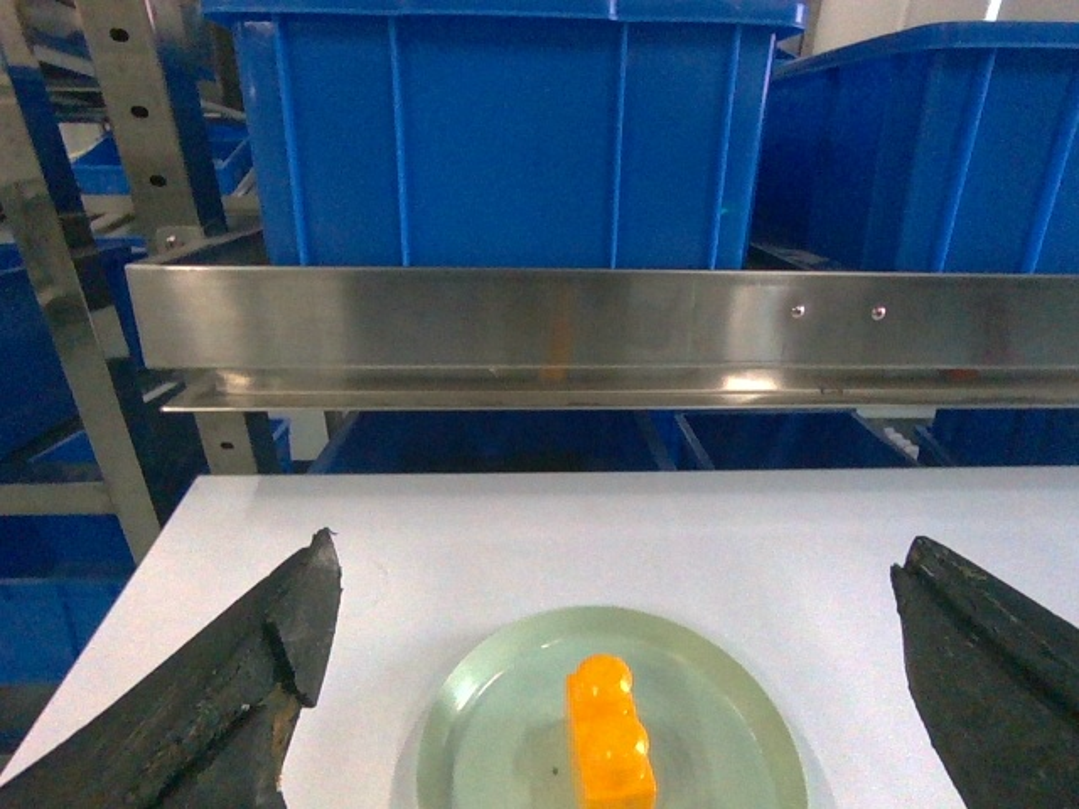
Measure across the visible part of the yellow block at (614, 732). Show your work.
Physical size ≈ 3.4 cm
Edge pixels: (569, 740), (644, 728)
Apparent size = √((644 − 569)² + (740 − 728)²) = 76 px
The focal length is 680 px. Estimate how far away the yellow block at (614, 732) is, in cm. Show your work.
Distance from the camera = focal length × physical size ÷ apparent size = 680 × 3.4 ÷ 76 = 30.4 cm
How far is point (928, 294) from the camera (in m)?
0.464
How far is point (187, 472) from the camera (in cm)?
67.9
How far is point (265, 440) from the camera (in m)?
0.693
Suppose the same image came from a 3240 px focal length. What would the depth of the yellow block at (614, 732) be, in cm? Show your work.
Distance from the camera = focal length × physical size ÷ apparent size = 3240 × 3.4 ÷ 76 = 144.9 cm
